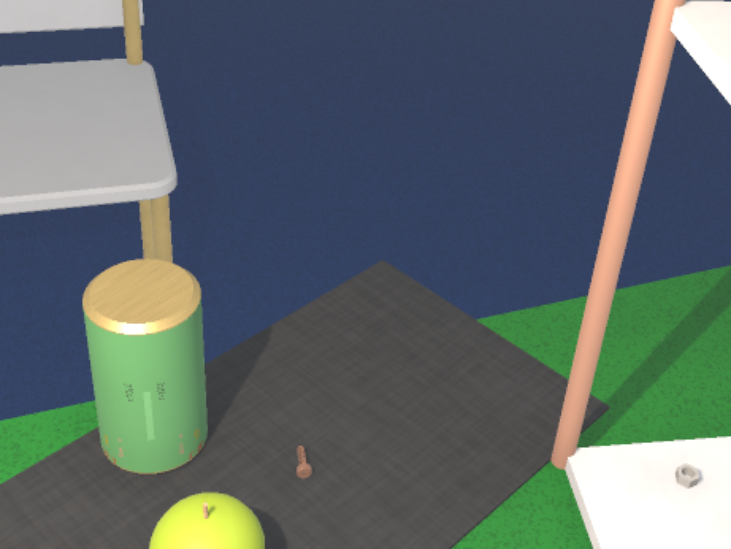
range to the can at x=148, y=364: 0.61 m
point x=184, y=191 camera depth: 2.40 m
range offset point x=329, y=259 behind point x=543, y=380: 1.48 m
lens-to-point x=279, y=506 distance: 0.65 m
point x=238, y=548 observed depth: 0.57 m
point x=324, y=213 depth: 2.36 m
